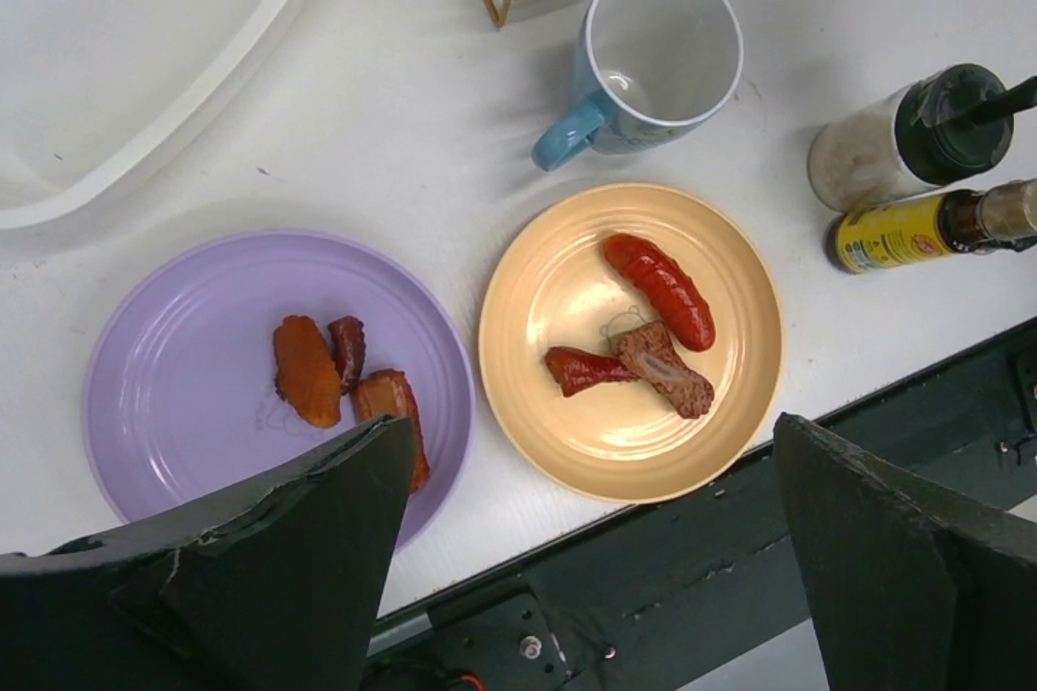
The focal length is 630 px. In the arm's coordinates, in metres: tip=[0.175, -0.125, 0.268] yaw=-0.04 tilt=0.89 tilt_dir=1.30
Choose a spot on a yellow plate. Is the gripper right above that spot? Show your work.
Yellow plate: at (608, 439)
Where the gripper would land: (494, 377)
Error right in the picture ≈ 0.075 m
Error up in the picture ≈ -0.042 m
Picture right, in the arm's axes = (cos(yaw), sin(yaw)) = (cos(-0.04), sin(-0.04)) = (0.999, -0.040)
Picture up, in the arm's axes = (-sin(yaw), cos(yaw)) = (0.040, 0.999)
Move = error right * picture right + error up * picture up = 0.075 * (0.999, -0.040) + (-0.042) * (0.040, 0.999) = (0.073, -0.045) m
New position = tip + move = (0.175, -0.125) + (0.073, -0.045) = (0.248, -0.170) m
Distance to move = sqrt(0.073^2 + (-0.045)^2) = 0.086 m
Lined up (within 0.02 m)? 0.086 >= 0.02, so no
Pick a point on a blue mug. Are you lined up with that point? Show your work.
Blue mug: at (658, 46)
Where the gripper would land: (494, 377)
Error right in the picture ≈ 0.092 m
Error up in the picture ≈ 0.192 m
Picture right, in the arm's axes = (cos(yaw), sin(yaw)) = (cos(-0.04), sin(-0.04)) = (0.999, -0.040)
Picture up, in the arm's axes = (-sin(yaw), cos(yaw)) = (0.040, 0.999)
Move = error right * picture right + error up * picture up = 0.092 * (0.999, -0.040) + 0.192 * (0.040, 0.999) = (0.100, 0.188) m
New position = tip + move = (0.175, -0.125) + (0.100, 0.188) = (0.275, 0.063) m
Distance to move = sqrt(0.100^2 + 0.188^2) = 0.213 m
Lined up (within 0.02 m)? 0.213 >= 0.02, so no
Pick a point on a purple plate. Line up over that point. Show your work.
Purple plate: at (192, 425)
Where the gripper would land: (494, 377)
Error right in the picture ≈ -0.165 m
Error up in the picture ≈ -0.026 m
Picture right, in the arm's axes = (cos(yaw), sin(yaw)) = (cos(-0.04), sin(-0.04)) = (0.999, -0.040)
Picture up, in the arm's axes = (-sin(yaw), cos(yaw)) = (0.040, 0.999)
Move = error right * picture right + error up * picture up = -0.165 * (0.999, -0.040) + (-0.026) * (0.040, 0.999) = (-0.166, -0.019) m
New position = tip + move = (0.175, -0.125) + (-0.166, -0.019) = (0.009, -0.144) m
Distance to move = sqrt((-0.166)^2 + (-0.019)^2) = 0.167 m
Lined up already (within 0.02 m)? 0.167 >= 0.02, so no
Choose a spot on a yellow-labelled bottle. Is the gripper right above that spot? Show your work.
Yellow-labelled bottle: at (964, 222)
Where the gripper would land: (494, 377)
Error right in the picture ≈ 0.245 m
Error up in the picture ≈ 0.086 m
Picture right, in the arm's axes = (cos(yaw), sin(yaw)) = (cos(-0.04), sin(-0.04)) = (0.999, -0.040)
Picture up, in the arm's axes = (-sin(yaw), cos(yaw)) = (0.040, 0.999)
Move = error right * picture right + error up * picture up = 0.245 * (0.999, -0.040) + 0.086 * (0.040, 0.999) = (0.248, 0.076) m
New position = tip + move = (0.175, -0.125) + (0.248, 0.076) = (0.423, -0.049) m
Distance to move = sqrt(0.248^2 + 0.076^2) = 0.259 m
Lined up (within 0.02 m)? 0.259 >= 0.02, so no
